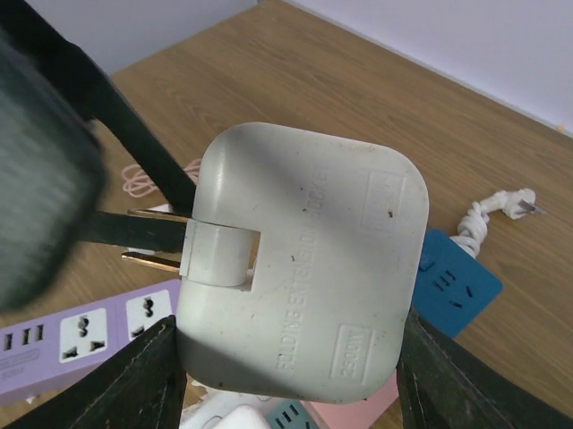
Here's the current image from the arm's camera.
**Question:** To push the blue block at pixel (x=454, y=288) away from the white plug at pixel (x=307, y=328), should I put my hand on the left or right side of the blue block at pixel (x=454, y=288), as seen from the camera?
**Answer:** left

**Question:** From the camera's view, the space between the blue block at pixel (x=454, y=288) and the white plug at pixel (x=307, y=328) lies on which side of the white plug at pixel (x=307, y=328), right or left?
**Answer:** right

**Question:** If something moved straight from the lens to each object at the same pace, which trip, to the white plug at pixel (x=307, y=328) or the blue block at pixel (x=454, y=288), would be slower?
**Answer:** the blue block

